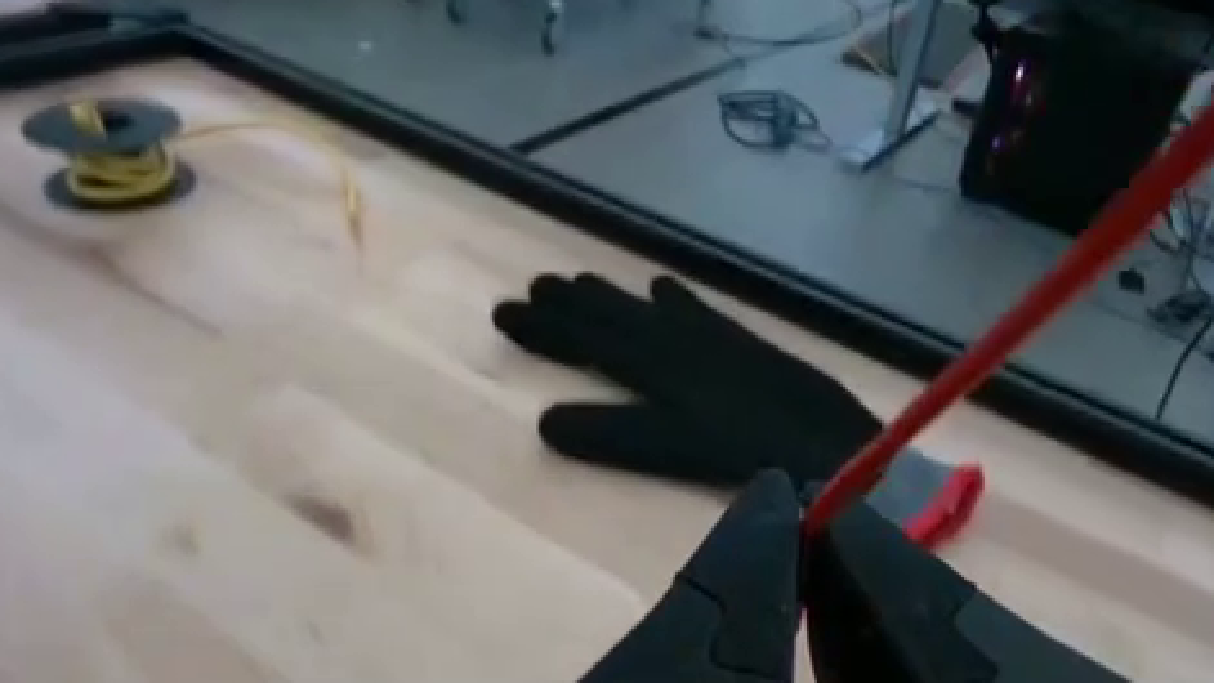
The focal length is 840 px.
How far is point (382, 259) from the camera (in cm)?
42.1
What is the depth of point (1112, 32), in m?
2.058
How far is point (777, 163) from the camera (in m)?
2.431
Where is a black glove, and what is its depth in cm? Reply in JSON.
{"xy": [735, 413], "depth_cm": 33.9}
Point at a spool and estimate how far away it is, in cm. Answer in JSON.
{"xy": [101, 130], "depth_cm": 41.7}
